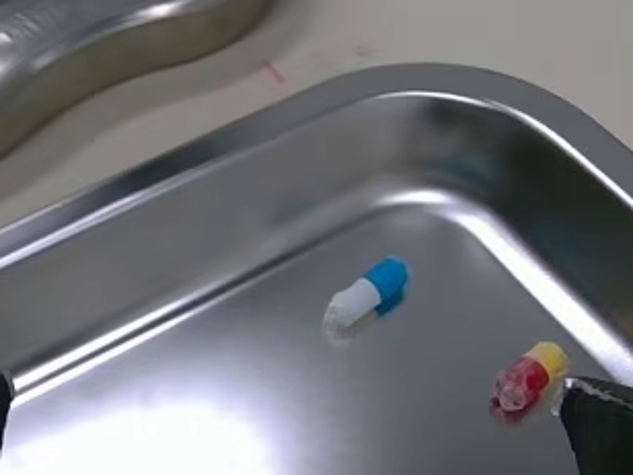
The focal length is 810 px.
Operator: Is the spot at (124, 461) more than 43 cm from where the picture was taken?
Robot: nope
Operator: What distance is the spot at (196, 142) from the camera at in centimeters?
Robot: 20.6
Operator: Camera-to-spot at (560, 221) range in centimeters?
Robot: 21.2
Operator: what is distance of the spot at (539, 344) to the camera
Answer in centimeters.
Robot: 20.2
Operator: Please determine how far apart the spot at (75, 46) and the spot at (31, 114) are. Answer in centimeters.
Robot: 2.3
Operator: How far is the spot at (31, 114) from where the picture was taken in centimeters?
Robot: 23.4
